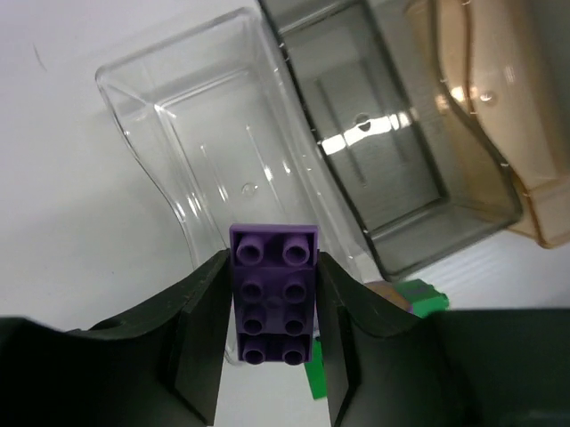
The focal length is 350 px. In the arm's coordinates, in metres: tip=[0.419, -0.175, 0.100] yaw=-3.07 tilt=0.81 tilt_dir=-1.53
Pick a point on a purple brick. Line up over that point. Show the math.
Purple brick: pixel (273, 262)
Spot straight below the gripper: (272, 257)
Error right in the image ~ 0.000 m
Error up in the image ~ 0.001 m
Image right, in the arm's axes = (cos(yaw), sin(yaw)) = (cos(-3.07), sin(-3.07)) = (-0.997, -0.072)
Image up, in the arm's axes = (-sin(yaw), cos(yaw)) = (0.072, -0.997)
Move = error right * image right + error up * image up = 0.000 * (-0.997, -0.072) + 0.001 * (0.072, -0.997) = (0.000, -0.001) m
New position = tip + move = (0.419, -0.175) + (0.000, -0.001) = (0.419, -0.176) m
Distance to move = sqrt(0.000**2 + (-0.001)**2) = 0.001 m
Lined up to begin with (within 0.02 m)? 0.001 < 0.02, so yes
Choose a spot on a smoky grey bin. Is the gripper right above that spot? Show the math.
Smoky grey bin: pixel (392, 169)
Spot straight below the gripper: (272, 257)
Error right in the image ~ 0.079 m
Error up in the image ~ 0.042 m
Image right, in the arm's axes = (cos(yaw), sin(yaw)) = (cos(-3.07), sin(-3.07)) = (-0.997, -0.072)
Image up, in the arm's axes = (-sin(yaw), cos(yaw)) = (0.072, -0.997)
Move = error right * image right + error up * image up = 0.079 * (-0.997, -0.072) + 0.042 * (0.072, -0.997) = (-0.076, -0.048) m
New position = tip + move = (0.419, -0.175) + (-0.076, -0.048) = (0.343, -0.223) m
Distance to move = sqrt((-0.076)**2 + (-0.048)**2) = 0.090 m
Lined up (within 0.02 m)? 0.090 >= 0.02, so no
